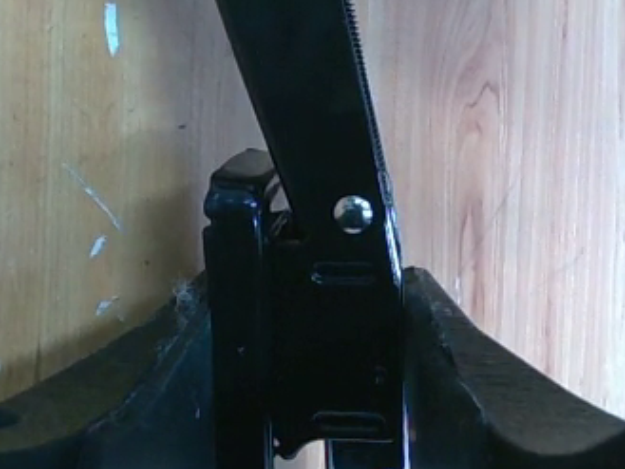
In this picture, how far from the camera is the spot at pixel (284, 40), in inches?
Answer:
4.3 inches
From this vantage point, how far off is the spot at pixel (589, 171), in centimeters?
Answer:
34.7 centimeters
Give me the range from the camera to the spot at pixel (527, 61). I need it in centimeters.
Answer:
27.8 centimeters
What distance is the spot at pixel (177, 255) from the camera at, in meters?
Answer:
0.146 meters
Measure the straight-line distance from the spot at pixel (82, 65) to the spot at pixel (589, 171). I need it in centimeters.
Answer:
28.1 centimeters
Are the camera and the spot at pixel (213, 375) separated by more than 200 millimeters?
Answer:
No
